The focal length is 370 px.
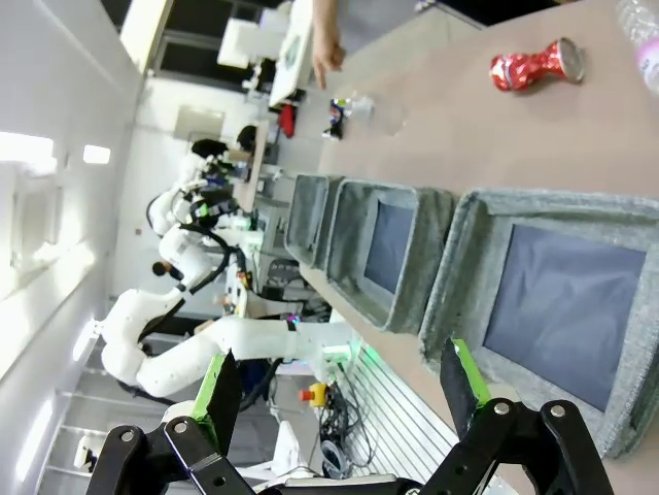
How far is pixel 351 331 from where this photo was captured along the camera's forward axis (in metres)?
1.112

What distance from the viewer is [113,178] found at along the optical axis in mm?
4743

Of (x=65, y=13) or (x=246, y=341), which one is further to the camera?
(x=65, y=13)

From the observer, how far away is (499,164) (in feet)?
1.517

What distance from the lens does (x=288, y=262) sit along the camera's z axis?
245.9 centimetres

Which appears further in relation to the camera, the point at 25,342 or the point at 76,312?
the point at 76,312

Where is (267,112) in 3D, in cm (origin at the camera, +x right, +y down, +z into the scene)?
(-98.6, -233.1, 585.4)

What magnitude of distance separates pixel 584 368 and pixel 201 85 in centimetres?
635.5

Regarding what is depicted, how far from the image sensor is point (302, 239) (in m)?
1.118

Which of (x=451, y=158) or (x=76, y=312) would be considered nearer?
(x=451, y=158)

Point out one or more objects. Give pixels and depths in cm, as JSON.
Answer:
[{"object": "white wall", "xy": [63, 73], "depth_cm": 237.3}]

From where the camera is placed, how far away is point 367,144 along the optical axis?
2.841ft

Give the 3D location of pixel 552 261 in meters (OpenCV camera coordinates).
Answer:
(0.246, 0.007, 0.362)

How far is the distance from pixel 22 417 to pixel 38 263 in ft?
4.270

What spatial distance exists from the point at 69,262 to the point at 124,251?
90.21 inches

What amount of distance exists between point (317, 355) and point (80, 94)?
3.553 metres

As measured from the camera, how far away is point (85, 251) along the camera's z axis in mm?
3868

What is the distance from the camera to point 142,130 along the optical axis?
530.4cm
